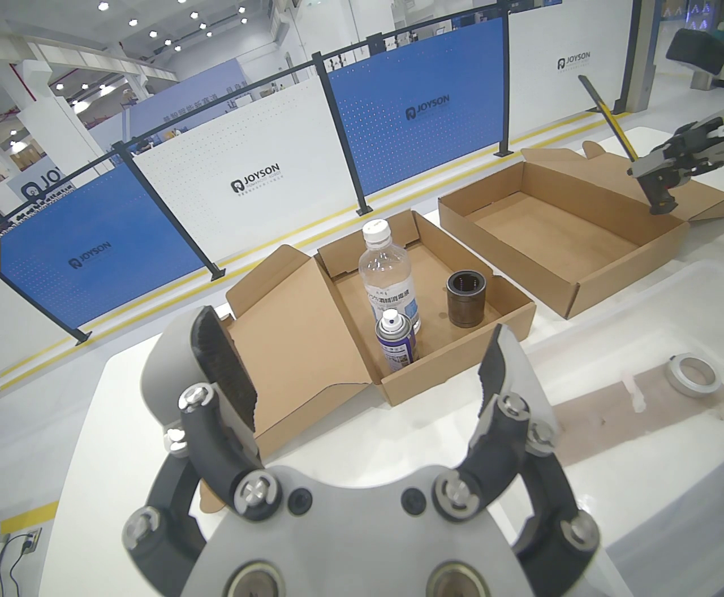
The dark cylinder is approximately 4.8 cm in width.
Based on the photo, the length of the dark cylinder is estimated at 8.2 cm.
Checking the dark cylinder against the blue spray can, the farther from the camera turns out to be the dark cylinder.
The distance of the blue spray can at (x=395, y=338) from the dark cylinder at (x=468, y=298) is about 12.1 cm.
